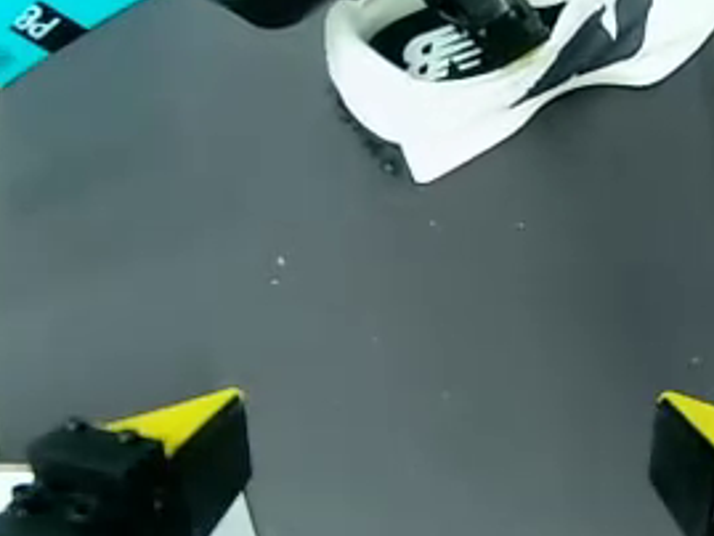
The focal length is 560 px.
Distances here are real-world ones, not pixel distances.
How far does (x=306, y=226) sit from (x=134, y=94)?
0.715 feet

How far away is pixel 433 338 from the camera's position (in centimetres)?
32.0

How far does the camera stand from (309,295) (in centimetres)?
35.1

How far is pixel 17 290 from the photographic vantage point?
0.46 meters

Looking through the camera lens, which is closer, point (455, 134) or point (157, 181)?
point (455, 134)

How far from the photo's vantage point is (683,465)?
0.09m

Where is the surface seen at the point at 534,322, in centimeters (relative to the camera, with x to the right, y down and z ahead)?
(9.8, 3.2, 30.1)

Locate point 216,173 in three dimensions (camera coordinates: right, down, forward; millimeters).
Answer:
(-103, -66, 393)

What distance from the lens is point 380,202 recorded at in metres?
0.34

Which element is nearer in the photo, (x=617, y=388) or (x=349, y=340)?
(x=617, y=388)

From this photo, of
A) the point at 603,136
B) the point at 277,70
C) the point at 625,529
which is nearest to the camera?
the point at 625,529

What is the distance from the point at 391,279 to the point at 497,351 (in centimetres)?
7.6

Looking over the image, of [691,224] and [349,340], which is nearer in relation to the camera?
[691,224]

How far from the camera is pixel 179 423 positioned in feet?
0.30

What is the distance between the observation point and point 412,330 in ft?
1.06

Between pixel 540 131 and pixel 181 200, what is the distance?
257mm

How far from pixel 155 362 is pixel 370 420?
16.6 cm

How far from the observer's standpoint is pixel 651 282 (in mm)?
281

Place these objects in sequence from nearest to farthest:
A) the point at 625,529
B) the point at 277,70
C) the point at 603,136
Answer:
the point at 625,529, the point at 603,136, the point at 277,70

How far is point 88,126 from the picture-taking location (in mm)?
455

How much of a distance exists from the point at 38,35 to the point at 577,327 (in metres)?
0.55

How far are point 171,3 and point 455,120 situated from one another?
1.032 ft

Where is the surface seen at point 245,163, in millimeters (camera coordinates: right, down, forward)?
(-80, -72, 385)
